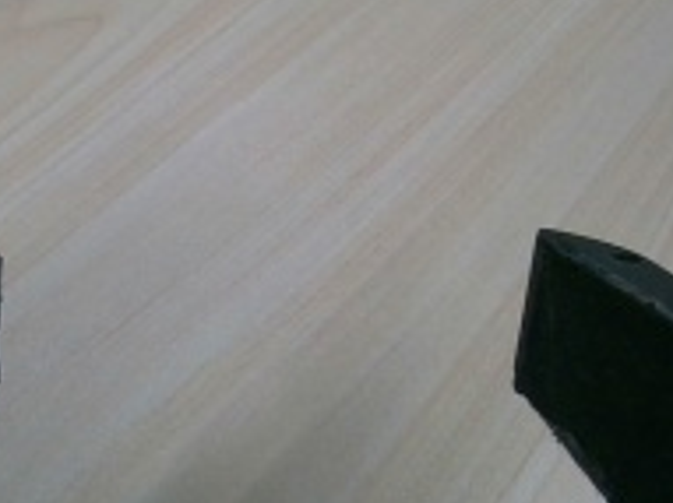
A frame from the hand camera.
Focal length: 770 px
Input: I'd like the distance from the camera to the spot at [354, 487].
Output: about 15.3 centimetres
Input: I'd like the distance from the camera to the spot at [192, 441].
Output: about 15.0 centimetres
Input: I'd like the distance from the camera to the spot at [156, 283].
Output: about 16.6 centimetres
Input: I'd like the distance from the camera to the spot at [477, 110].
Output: about 21.6 centimetres
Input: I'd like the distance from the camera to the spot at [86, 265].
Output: about 16.5 centimetres
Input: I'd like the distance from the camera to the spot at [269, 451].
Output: about 15.3 centimetres
